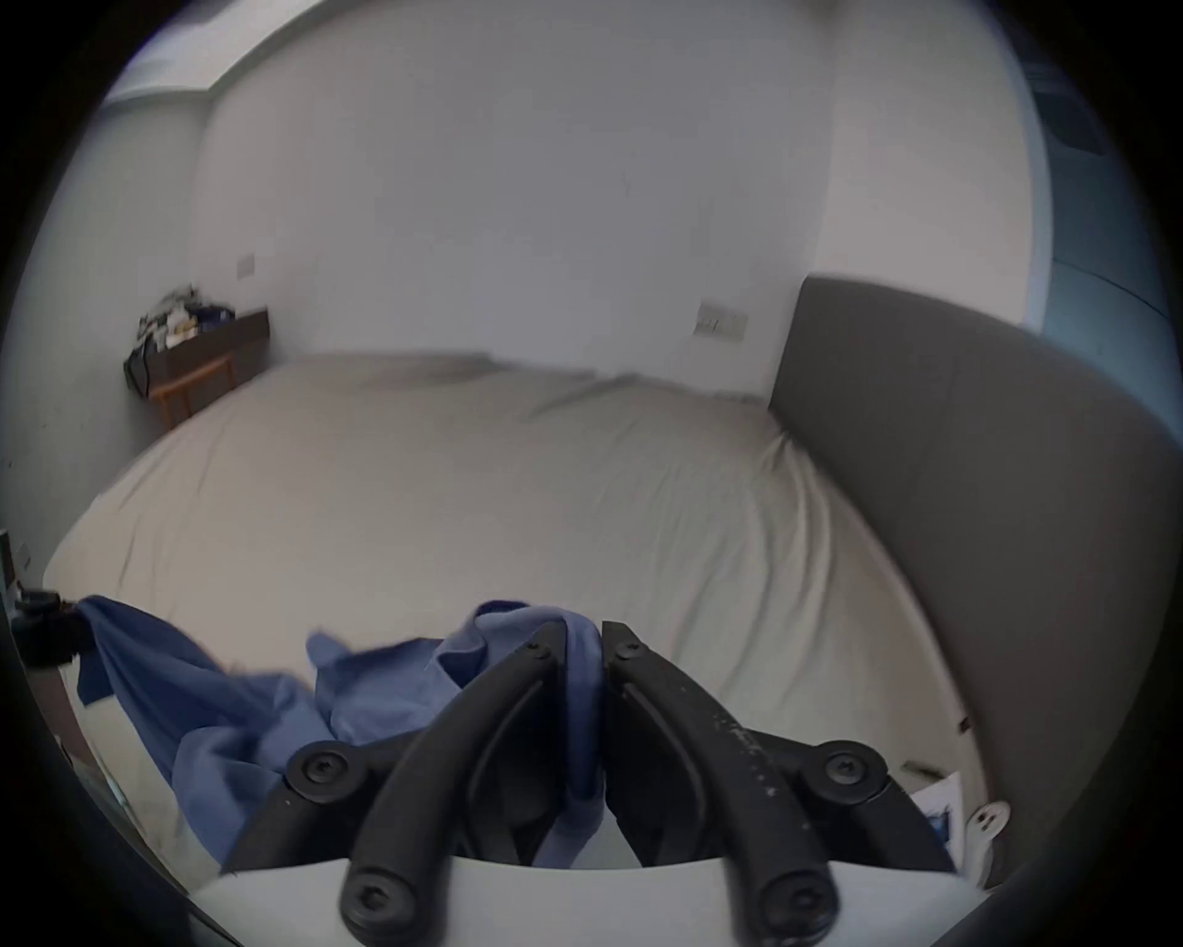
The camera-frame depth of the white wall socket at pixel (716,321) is 1069 millimeters.
